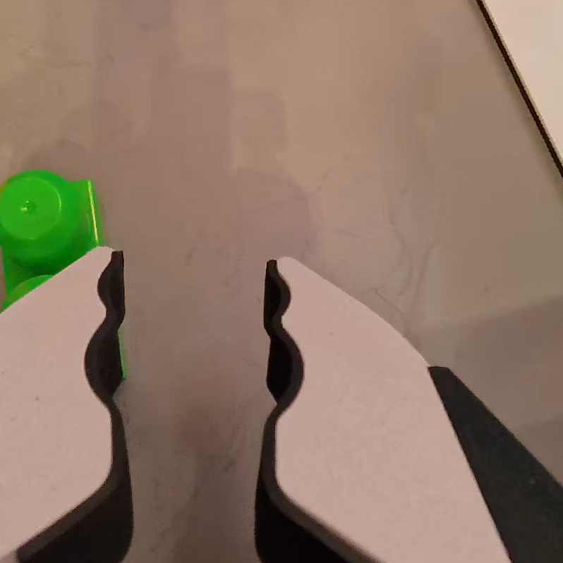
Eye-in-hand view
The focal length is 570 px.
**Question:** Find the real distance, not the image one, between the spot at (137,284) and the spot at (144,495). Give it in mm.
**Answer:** 68 mm

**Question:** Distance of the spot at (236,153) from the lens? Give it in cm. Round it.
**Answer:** 20 cm

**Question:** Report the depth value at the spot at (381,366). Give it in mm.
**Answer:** 97 mm

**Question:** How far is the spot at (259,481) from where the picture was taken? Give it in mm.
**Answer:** 75 mm

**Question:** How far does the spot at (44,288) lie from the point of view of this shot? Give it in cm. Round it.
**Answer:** 11 cm

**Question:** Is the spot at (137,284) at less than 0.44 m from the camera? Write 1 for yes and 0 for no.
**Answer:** 1

